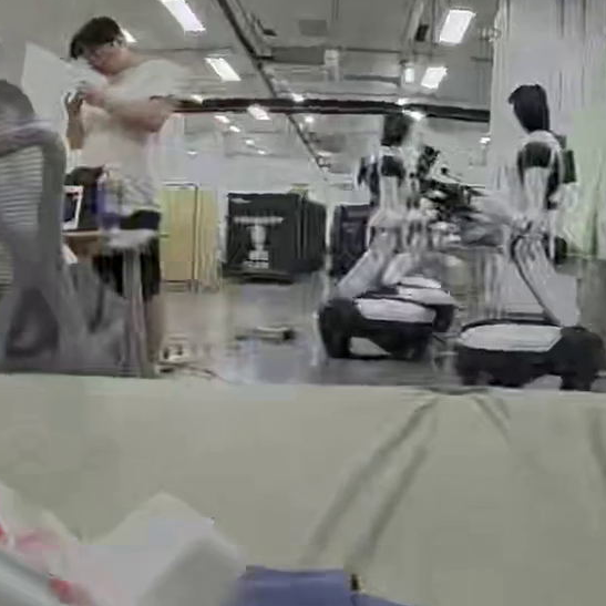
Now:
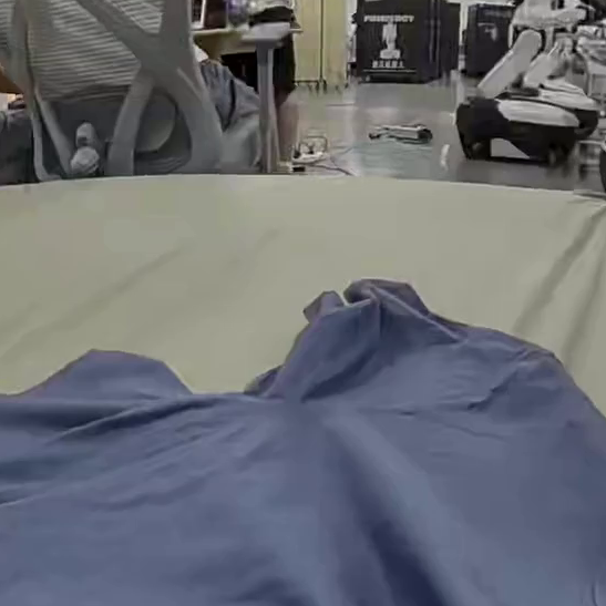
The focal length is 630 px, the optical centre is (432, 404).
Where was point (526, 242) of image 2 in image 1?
[357, 435]
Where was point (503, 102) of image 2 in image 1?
[362, 301]
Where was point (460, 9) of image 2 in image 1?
[326, 209]
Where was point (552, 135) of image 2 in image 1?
[408, 331]
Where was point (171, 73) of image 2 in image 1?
[43, 274]
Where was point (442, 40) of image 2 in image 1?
[309, 240]
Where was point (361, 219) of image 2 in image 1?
[207, 420]
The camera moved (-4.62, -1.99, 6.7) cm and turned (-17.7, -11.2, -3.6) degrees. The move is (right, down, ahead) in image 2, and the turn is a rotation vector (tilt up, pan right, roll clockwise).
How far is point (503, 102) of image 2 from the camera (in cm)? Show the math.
Match in image 1: (362, 301)
Lens distortion: too large to triangulate
Depth ~ 328.2 cm
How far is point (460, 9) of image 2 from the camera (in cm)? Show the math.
Match in image 1: (326, 209)
Lens distortion: too large to triangulate
Depth ~ 641.1 cm
